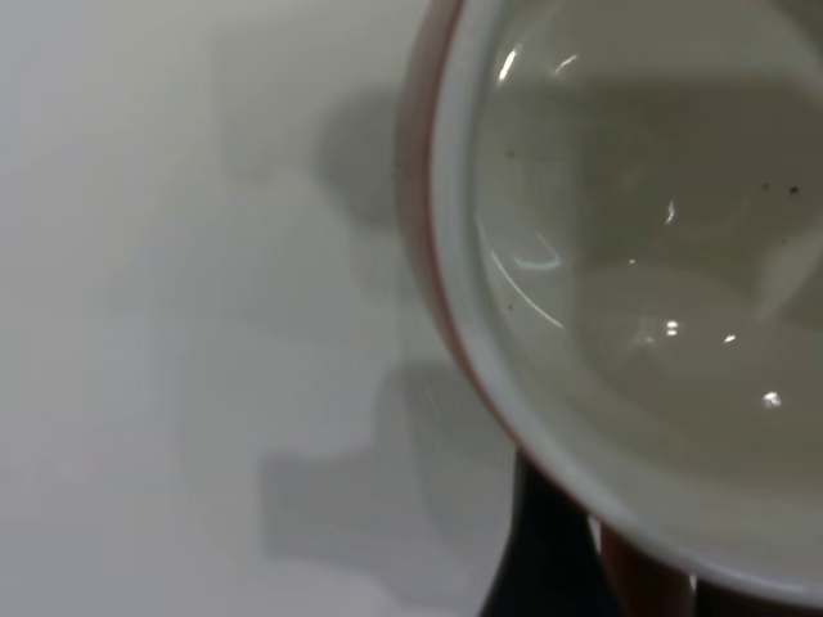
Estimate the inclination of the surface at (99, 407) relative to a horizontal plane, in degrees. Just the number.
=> 0
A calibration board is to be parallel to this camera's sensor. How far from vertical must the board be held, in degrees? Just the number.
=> 79
